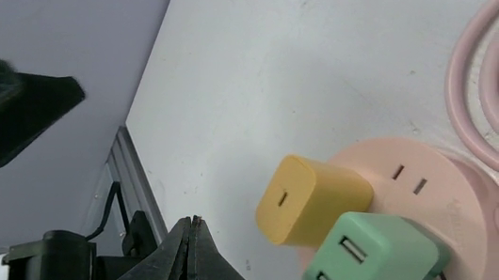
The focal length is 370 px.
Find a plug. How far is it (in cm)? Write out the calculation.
Location: (309, 194)
Endpoints: (303, 245), (324, 163)
Size in the image = √((324 - 303)² + (245 - 163)²) = 85 px
Actual size ≈ 4.0 cm
Depth = focal length · actual size / size in the image = 370 · 4.0 / 85 = 17.4 cm
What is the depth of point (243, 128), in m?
0.332
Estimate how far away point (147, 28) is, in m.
0.550
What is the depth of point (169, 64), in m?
0.500
